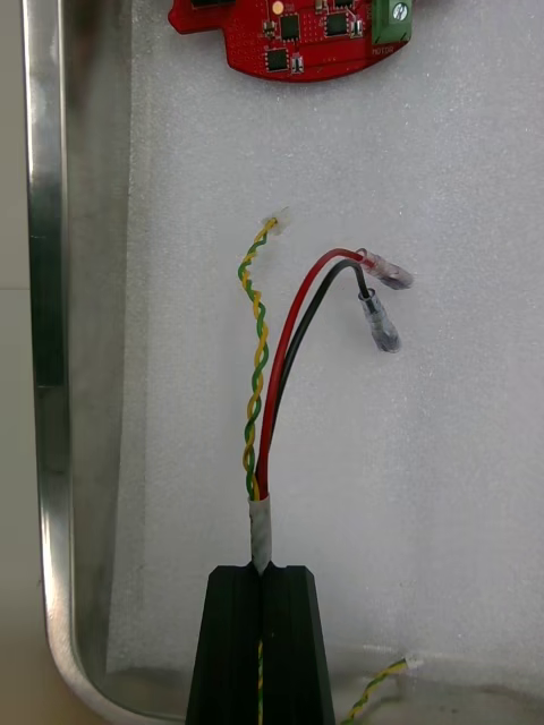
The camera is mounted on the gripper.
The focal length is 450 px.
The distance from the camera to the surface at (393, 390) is 150 millimetres.
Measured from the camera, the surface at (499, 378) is 146 millimetres away.
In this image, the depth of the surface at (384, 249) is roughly 142 millimetres.
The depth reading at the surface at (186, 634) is 171 millimetres.
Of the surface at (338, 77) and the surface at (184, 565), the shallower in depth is the surface at (338, 77).
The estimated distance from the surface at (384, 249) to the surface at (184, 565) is 135 millimetres.
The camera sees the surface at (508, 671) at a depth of 166 millimetres.
